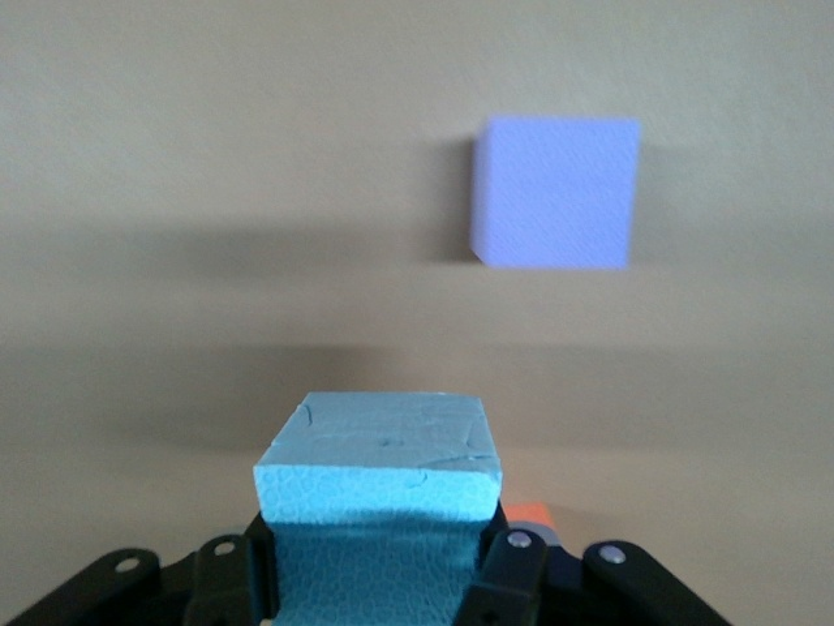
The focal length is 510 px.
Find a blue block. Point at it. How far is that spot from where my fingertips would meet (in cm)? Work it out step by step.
Where the fingertips would meet: pixel (387, 498), depth ≈ 16.4 cm
Blue block: pixel (554, 176), depth ≈ 18.9 cm
Forward = object depth - fingertip depth = 18.9 - 16.4 = 2.5 cm
Right of the fingertips ≈ 6.1 cm
Down from the fingertips ≈ -11.2 cm
Distance = √(forward² + right² + down²) = √(2.5² + 6.1² + (-11.2)²) = 13.0 cm
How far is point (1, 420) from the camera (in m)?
0.29
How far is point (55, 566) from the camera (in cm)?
31.2
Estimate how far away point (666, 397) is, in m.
0.28
